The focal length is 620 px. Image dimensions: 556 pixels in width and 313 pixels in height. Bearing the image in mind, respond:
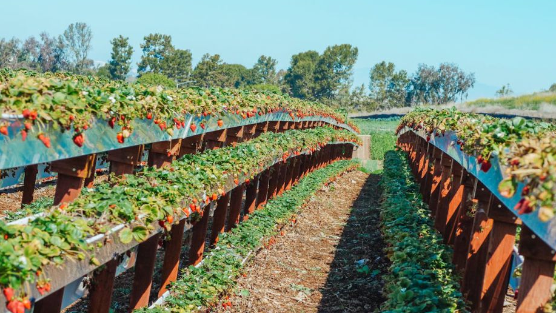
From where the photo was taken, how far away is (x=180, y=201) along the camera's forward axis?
22.4 ft

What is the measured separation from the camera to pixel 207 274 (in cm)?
879

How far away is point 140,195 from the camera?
19.5 feet

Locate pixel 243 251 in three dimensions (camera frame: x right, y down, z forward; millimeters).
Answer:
(-597, 1637, 10622)

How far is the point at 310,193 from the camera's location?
18461mm

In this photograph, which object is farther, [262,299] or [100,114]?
[262,299]

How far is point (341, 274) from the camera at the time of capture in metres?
11.4

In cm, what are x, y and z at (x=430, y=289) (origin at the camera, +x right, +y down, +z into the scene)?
(173, 150, 699)

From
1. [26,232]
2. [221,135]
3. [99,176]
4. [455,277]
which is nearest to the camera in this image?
[26,232]

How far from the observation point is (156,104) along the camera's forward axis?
6522mm

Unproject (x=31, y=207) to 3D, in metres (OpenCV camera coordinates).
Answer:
(-4.21, 0.87, 10.47)

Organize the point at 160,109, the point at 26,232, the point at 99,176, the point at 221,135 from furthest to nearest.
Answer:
the point at 99,176 → the point at 221,135 → the point at 160,109 → the point at 26,232

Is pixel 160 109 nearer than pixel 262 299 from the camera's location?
Yes

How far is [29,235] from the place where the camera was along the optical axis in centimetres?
398

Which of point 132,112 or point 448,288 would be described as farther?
point 448,288

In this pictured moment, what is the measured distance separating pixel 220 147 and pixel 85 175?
5.23 m

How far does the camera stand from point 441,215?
11.2 m

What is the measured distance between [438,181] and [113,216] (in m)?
9.19

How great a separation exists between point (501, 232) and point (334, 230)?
9184 millimetres

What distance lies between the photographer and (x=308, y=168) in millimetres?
21571

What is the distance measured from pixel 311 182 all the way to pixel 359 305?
1029 cm

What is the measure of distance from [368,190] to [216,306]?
53.0 feet

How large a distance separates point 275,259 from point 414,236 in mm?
2846
